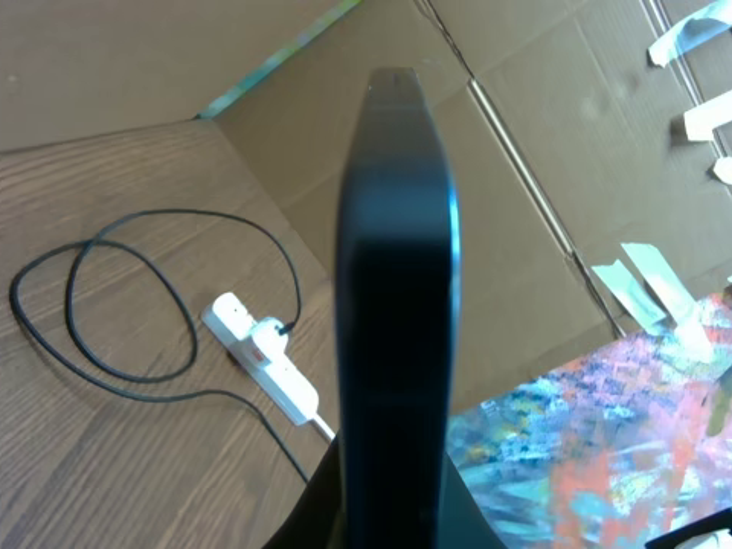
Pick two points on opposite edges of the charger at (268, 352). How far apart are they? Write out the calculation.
Physical size ~ 20.3 cm
Edge pixels: (219, 297), (317, 406)
Size in pixels = sqrt((317 - 219)**2 + (406 - 297)**2) = 147 px
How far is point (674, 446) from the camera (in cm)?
112.5
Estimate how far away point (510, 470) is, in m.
1.189
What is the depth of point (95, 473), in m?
0.416
